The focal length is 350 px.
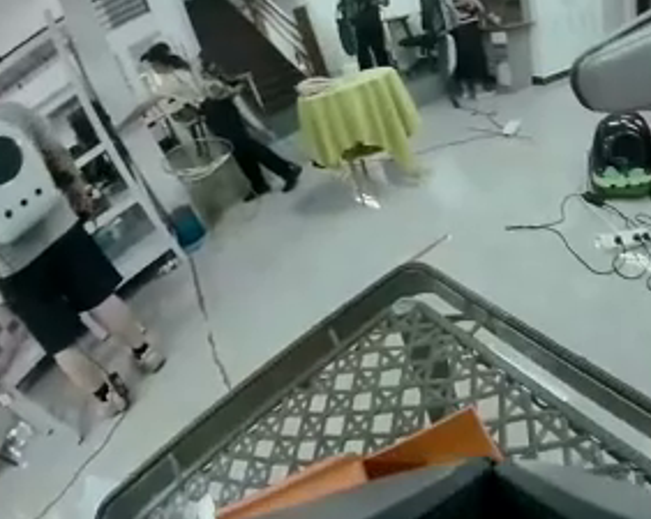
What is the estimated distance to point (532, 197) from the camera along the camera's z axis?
1.64 meters

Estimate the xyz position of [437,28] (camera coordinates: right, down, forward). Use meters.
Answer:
(0.950, -2.417, 3.193)

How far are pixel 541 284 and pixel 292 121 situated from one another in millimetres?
4167

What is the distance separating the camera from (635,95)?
0.09m

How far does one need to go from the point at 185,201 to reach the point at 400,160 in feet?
6.44

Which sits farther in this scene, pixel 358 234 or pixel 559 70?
pixel 559 70

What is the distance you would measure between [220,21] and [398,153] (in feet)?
16.08

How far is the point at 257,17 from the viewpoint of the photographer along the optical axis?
17.588 ft

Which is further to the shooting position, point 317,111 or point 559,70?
point 559,70

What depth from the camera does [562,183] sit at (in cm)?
162.2

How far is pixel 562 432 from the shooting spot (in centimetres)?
24.7

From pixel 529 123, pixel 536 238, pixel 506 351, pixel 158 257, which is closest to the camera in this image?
pixel 506 351

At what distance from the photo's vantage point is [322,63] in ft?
17.16

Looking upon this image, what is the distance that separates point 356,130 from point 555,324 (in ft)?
4.95

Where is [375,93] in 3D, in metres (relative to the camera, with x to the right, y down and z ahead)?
(0.228, -0.943, 1.930)

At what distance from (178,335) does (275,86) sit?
496.9 cm

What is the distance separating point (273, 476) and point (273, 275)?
176.4 centimetres

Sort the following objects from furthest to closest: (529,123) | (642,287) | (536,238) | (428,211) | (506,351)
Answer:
1. (529,123)
2. (428,211)
3. (536,238)
4. (642,287)
5. (506,351)

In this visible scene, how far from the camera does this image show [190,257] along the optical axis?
2940 millimetres

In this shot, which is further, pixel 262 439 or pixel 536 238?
pixel 536 238

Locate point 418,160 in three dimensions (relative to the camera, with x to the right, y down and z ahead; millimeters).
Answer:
(673, -775, 2605)

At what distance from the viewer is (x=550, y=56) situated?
306.2 centimetres

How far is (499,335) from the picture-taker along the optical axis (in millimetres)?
363
